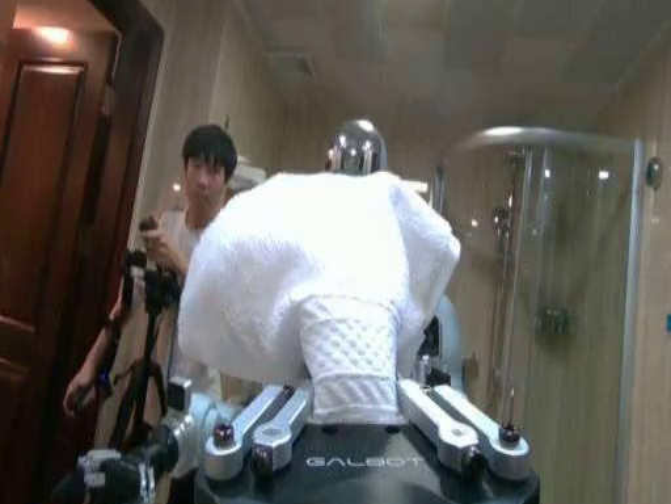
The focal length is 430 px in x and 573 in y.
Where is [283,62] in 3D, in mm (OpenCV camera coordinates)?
(-292, -825, 2425)

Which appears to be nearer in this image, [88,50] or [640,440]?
[640,440]

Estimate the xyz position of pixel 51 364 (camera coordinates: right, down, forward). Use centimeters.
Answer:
(-116.4, 34.4, 174.5)

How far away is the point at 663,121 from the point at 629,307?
570mm

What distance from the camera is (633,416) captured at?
1.643 metres

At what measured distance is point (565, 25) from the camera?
1807 millimetres

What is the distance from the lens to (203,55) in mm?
1951

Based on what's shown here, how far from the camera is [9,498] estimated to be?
1.713m

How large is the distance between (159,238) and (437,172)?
64.06 inches

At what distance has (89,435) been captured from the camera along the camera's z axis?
5.697ft

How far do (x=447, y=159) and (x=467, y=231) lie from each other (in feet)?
1.718

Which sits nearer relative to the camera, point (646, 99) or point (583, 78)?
point (646, 99)

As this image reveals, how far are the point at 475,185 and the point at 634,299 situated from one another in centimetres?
109.3

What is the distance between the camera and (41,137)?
6.160ft

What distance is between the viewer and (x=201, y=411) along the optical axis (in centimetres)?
82.5

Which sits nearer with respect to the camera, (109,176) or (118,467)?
(118,467)

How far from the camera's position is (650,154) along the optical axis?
1.746 metres

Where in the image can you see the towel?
[312,281]
